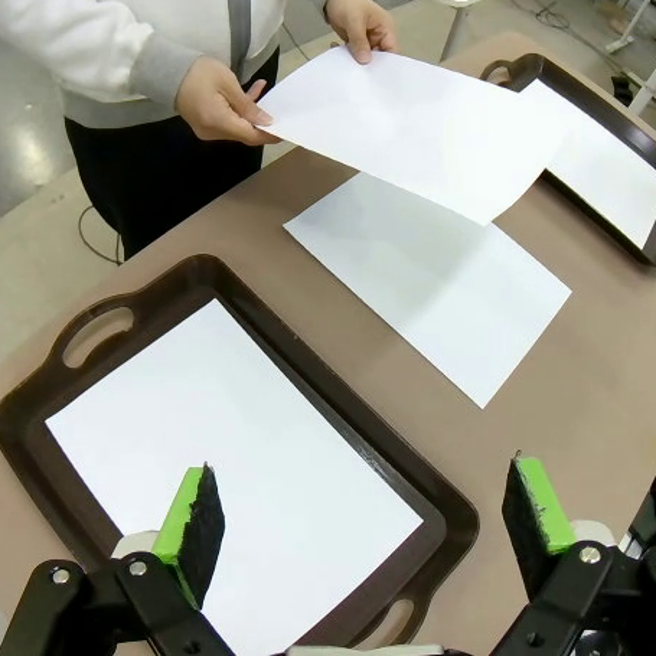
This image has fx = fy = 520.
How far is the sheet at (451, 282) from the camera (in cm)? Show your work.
True span ≈ 29.2 cm
Endpoints: (344, 185), (528, 351)
Apparent span = √((528 − 344)² + (351 − 185)²) = 248 px
Depth = focal length × true span ÷ apparent span = 520 × 29.2 ÷ 248 = 61.2 cm
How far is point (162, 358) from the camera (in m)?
0.48
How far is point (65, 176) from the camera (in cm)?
160.7
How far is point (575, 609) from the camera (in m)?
0.08
